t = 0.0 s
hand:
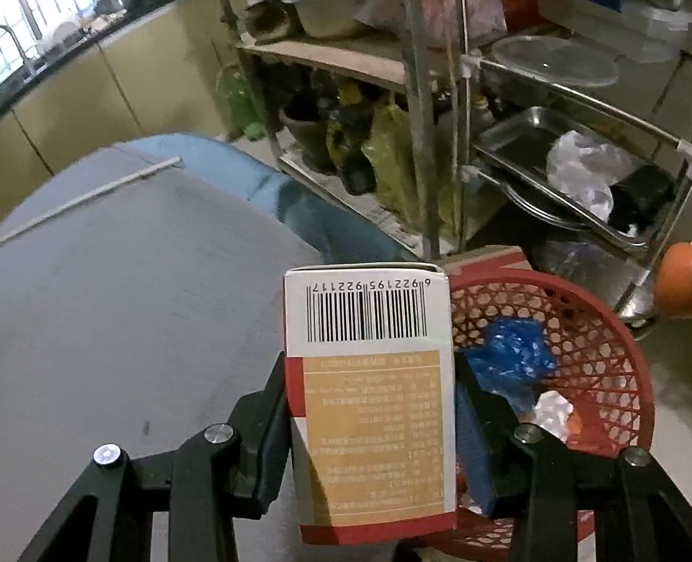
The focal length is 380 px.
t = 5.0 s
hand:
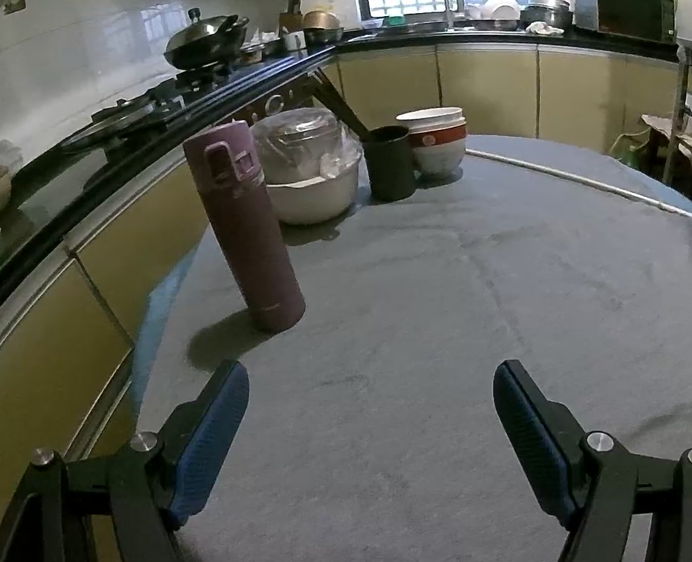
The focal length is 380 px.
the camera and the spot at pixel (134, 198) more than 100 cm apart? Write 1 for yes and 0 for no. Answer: 0
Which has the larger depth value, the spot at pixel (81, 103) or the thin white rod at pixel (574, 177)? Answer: spot at pixel (81, 103)
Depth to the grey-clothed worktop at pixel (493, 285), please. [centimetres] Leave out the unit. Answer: 41.0
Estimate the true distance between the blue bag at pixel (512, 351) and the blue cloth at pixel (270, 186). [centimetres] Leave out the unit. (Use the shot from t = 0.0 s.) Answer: 27.0
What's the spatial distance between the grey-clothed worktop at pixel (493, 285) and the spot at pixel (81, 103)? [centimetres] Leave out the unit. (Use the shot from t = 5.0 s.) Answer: 123.9
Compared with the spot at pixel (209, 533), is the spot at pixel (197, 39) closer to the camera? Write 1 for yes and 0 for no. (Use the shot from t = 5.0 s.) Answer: 0
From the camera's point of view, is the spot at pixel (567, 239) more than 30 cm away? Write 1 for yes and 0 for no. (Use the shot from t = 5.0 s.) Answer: 1
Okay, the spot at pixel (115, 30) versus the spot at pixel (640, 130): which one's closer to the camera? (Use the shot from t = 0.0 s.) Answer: spot at pixel (640, 130)
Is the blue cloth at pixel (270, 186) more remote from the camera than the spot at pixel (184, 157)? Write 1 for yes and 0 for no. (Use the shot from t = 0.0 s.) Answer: 0
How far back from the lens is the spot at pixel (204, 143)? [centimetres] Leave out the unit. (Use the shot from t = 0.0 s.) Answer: 46.7
